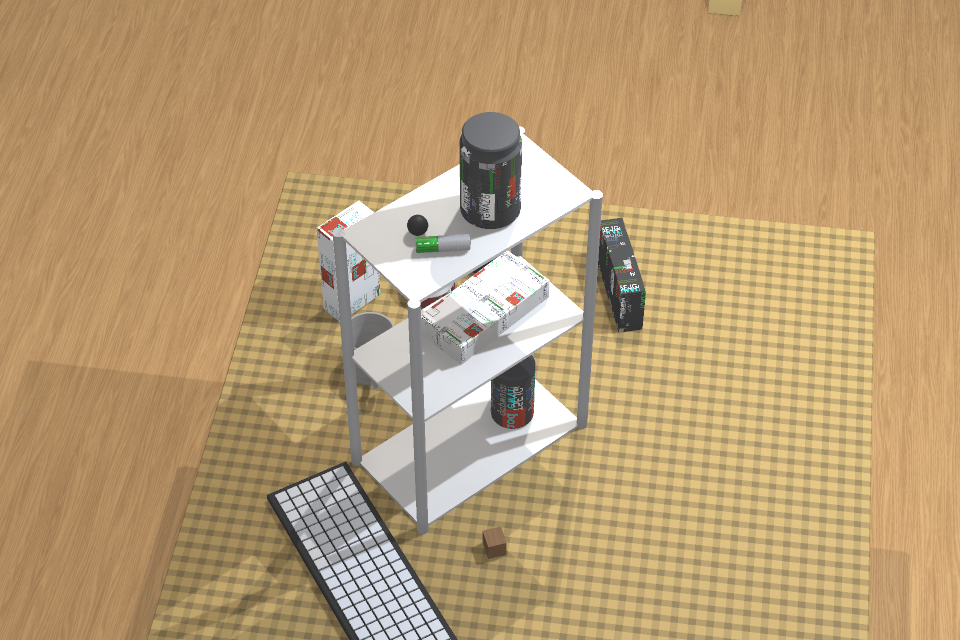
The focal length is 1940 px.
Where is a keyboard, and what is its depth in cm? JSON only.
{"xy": [356, 559], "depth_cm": 278.4}
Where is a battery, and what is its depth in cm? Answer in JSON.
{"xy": [443, 243], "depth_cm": 250.5}
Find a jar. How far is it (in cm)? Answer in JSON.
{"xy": [490, 170], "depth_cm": 245.9}
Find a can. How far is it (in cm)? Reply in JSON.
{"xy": [514, 395], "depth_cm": 288.5}
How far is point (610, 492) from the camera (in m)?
2.879
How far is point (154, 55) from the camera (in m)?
4.631
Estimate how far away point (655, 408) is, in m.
2.984
